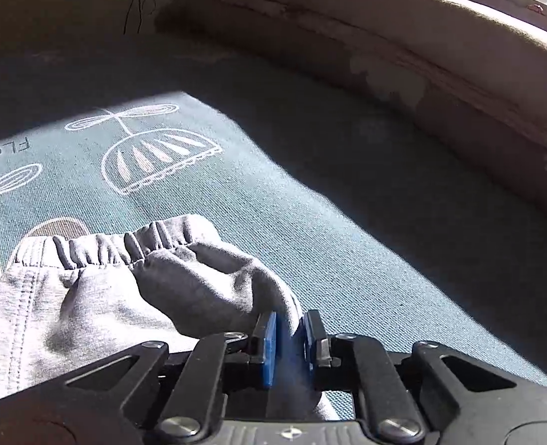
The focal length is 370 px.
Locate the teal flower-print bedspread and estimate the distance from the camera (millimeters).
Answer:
(353, 199), 291 millimeters

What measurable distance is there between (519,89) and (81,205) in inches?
18.02

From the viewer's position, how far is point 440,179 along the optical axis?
0.353m

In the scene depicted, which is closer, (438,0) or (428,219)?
(428,219)

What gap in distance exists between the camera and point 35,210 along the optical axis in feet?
0.736

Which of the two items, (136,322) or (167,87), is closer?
(136,322)

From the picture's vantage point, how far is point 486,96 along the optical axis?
0.388 meters

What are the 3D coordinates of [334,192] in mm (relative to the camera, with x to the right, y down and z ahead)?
(49, -24, 295)

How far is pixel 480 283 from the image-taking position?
23.4 cm

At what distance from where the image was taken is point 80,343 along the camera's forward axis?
0.130 meters

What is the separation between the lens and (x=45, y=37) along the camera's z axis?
99.0 centimetres

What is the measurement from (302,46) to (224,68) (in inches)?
5.30

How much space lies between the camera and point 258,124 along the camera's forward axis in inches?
14.94

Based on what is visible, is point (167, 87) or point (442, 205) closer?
point (442, 205)

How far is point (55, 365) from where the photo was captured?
4.79 inches

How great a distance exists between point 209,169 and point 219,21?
549mm

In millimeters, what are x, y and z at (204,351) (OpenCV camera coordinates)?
(-18, 32, 89)

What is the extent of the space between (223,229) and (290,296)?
0.313 feet
